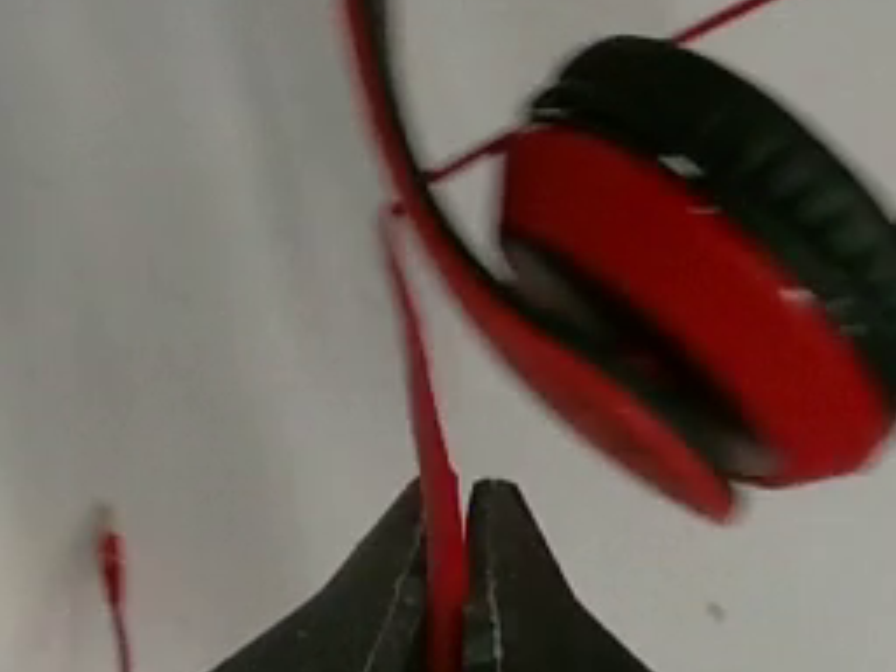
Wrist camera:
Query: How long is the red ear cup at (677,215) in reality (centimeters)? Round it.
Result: 8
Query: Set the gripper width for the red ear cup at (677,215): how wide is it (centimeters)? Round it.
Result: 5
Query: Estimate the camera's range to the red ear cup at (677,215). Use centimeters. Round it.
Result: 22
